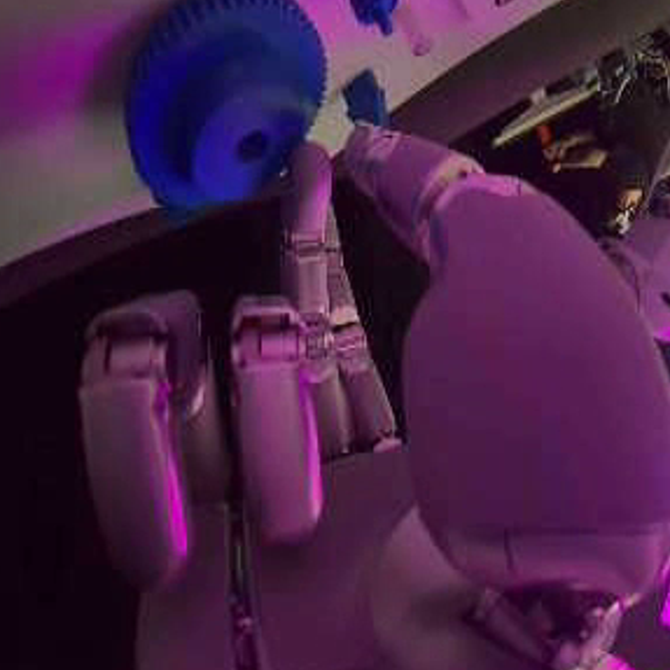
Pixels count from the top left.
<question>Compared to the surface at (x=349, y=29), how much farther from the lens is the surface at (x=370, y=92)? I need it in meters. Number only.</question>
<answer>0.038</answer>
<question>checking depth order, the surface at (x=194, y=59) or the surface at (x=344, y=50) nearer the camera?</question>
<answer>surface at (x=194, y=59)</answer>
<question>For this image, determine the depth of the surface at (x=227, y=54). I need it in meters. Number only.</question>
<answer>0.062</answer>
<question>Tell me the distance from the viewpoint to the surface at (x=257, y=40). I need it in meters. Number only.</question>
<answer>0.063</answer>
